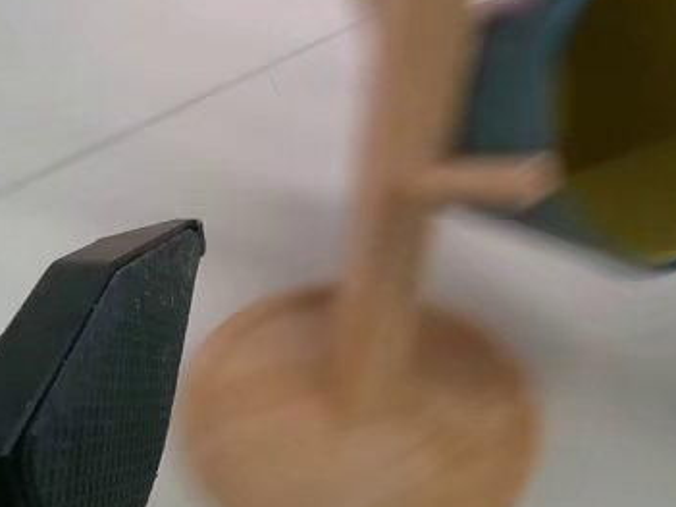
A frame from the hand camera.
What depth would a depth sensor at the camera report for the spot at pixel (559, 467)?
A) 13.2 centimetres
B) 26.1 centimetres
C) 6.6 centimetres
D) 51.9 centimetres
=> B
If I'm looking through this camera, how far away is the spot at pixel (52, 157)?
A) 25.1 centimetres
B) 38.9 centimetres
C) 60.3 centimetres
D) 16.1 centimetres
=> B
Estimate the camera's range to the spot at pixel (106, 351).
A) 13.6 centimetres
B) 7.3 centimetres
C) 25.2 centimetres
=> B
Judging from the image, how far is the spot at pixel (280, 355) from the spot at pixel (559, 467)?
A) 5.1 centimetres
B) 10.5 centimetres
=> B
Tell me how far into the scene the spot at pixel (359, 411) sits, measured from the camera.
A) 26.5 centimetres
B) 17.0 centimetres
=> A
Report the depth value at the spot at pixel (280, 355).
A) 27.8 centimetres
B) 9.8 centimetres
C) 46.9 centimetres
D) 16.5 centimetres
=> A
How far does the camera sit from the spot at pixel (241, 417)?
A) 45.7 centimetres
B) 25.9 centimetres
=> B
Estimate how far from the lens the spot at pixel (478, 386) is.
A) 50.7 centimetres
B) 27.8 centimetres
=> B
